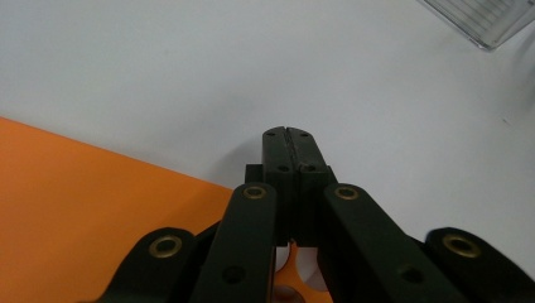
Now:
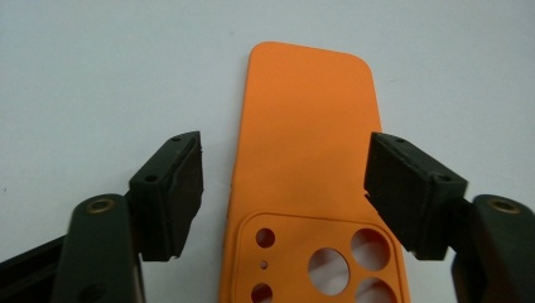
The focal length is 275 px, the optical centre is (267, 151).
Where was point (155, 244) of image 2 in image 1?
on the gripper
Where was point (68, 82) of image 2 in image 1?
out of view
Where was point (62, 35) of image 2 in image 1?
out of view
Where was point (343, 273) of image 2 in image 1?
out of view
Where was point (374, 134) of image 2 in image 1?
on the gripper
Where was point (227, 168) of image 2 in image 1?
out of view
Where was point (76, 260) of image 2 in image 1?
on the gripper
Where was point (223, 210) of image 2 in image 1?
out of view
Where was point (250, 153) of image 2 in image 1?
out of view
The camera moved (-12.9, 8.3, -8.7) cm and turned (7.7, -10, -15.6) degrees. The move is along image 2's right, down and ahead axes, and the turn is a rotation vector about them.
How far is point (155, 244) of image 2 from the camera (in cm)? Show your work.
In image 1: it moves with the camera, so can't triangulate
Depth: about 7.2 cm
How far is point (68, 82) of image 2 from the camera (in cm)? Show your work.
In image 1: out of view, so can't triangulate
Depth: about 14.6 cm
